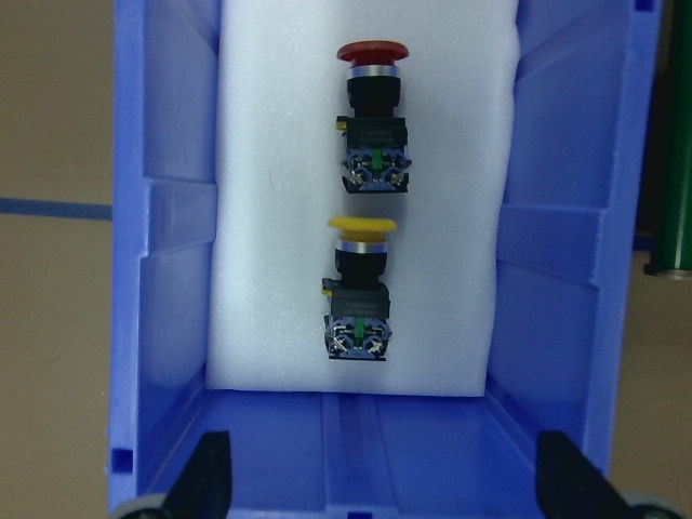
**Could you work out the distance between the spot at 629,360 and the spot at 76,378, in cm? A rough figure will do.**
34 centimeters

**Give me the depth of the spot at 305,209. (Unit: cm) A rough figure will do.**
28 centimeters

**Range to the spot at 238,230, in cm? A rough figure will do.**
28 centimeters

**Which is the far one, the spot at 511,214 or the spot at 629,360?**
the spot at 629,360

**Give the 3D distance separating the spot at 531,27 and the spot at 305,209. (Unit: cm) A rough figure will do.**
15 centimeters

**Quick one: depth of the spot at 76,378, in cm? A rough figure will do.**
30 centimeters

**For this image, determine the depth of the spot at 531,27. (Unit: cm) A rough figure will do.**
26 centimeters

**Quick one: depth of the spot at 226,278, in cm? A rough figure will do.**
28 centimeters

